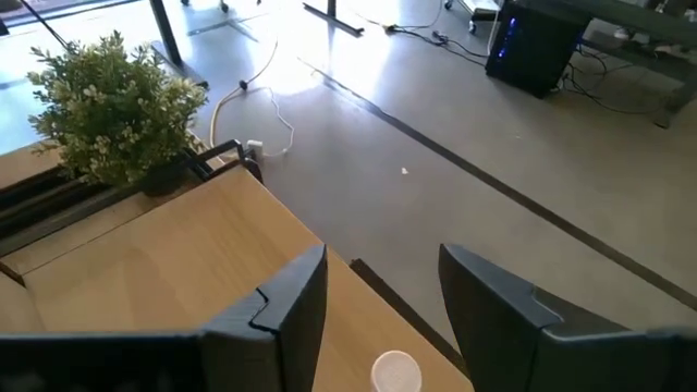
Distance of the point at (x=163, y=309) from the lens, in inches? 10.3 in.
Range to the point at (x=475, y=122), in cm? 211.9 cm.
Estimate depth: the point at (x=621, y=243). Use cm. 158.1 cm.
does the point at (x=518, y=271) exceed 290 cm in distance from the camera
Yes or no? No.
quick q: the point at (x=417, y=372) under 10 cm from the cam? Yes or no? No.
